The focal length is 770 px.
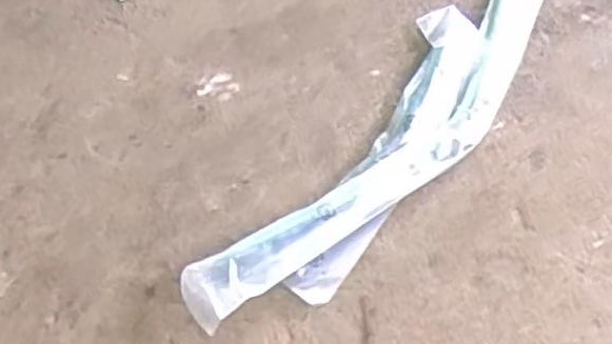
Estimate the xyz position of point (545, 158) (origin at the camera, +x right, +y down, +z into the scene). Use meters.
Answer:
(0.237, -0.014, 0.748)

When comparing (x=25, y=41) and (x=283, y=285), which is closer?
(x=283, y=285)

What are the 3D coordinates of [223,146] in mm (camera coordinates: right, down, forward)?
(-79, -25, 755)

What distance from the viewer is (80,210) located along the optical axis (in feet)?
2.338

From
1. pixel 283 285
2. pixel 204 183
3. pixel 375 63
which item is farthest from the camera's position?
pixel 375 63

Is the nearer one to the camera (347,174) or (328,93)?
(347,174)

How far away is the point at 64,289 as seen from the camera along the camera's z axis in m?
0.674

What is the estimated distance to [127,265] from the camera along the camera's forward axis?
0.688 meters

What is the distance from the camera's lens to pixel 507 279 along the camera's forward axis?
67.8 centimetres

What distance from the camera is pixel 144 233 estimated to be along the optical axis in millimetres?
704

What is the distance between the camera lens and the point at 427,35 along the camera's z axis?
830 millimetres

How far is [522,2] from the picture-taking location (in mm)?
863

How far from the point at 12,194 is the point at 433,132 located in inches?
15.53

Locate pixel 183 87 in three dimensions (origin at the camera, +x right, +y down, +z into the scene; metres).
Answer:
(-0.124, -0.086, 0.794)

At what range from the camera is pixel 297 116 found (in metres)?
0.778

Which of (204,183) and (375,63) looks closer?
(204,183)

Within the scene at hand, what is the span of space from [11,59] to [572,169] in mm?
583

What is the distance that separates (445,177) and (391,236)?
0.081 meters

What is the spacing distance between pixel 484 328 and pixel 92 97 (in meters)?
0.442

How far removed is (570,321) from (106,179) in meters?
0.438

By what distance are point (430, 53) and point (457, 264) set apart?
0.814ft

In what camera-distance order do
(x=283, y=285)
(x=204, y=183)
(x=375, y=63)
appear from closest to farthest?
1. (x=283, y=285)
2. (x=204, y=183)
3. (x=375, y=63)

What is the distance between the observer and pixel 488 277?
67.9cm
